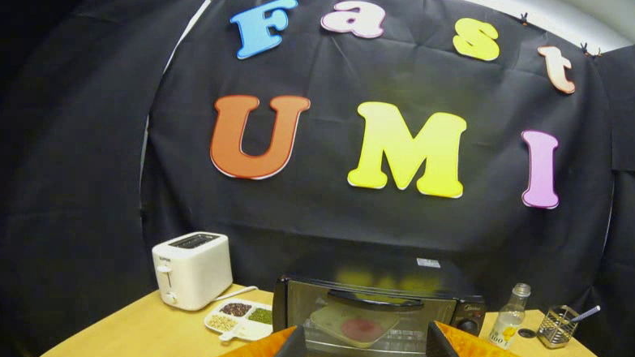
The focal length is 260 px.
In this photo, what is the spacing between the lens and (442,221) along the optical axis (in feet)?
2.219

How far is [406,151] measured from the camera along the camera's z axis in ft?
2.379

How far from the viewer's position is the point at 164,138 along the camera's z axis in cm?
79.0

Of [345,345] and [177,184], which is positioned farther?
[177,184]

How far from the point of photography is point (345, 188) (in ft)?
2.422

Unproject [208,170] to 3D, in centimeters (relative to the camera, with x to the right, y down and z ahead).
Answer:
(-35.7, -4.0, 79.8)

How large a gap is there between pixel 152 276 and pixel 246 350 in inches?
36.56

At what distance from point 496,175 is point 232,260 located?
88.5cm

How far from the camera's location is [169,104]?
2.612 ft

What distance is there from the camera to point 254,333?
1.445 feet

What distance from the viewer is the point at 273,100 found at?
2.619 feet

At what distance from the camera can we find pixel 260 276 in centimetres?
74.5

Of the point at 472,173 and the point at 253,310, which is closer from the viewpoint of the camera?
the point at 253,310

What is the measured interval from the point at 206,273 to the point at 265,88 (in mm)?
650

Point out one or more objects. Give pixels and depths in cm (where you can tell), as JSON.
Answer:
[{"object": "electric oven", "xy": [378, 315], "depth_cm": 34.3}, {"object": "divided dish", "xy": [240, 319], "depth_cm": 48.4}, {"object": "wire holder", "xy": [557, 326]}, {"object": "white toaster", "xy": [191, 270], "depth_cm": 50.5}, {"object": "small bottle", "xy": [508, 317], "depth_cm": 32.3}]

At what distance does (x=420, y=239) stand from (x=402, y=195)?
0.511ft

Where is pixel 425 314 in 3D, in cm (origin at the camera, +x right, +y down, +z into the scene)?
(15.9, 23.5, 32.0)

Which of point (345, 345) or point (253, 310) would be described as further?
point (253, 310)
